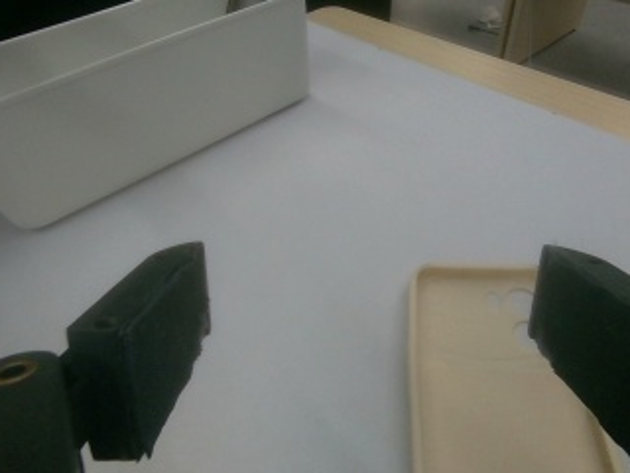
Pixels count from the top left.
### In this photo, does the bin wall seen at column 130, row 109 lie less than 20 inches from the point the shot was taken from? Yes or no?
yes

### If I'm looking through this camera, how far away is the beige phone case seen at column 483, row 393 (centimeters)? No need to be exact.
approx. 20 centimeters

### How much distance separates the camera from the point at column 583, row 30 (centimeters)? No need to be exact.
approx. 191 centimeters

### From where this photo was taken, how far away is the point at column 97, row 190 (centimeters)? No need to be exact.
approx. 31 centimeters

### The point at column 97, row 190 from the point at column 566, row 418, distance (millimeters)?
approx. 319 millimeters

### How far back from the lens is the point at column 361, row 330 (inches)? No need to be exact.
approx. 9 inches

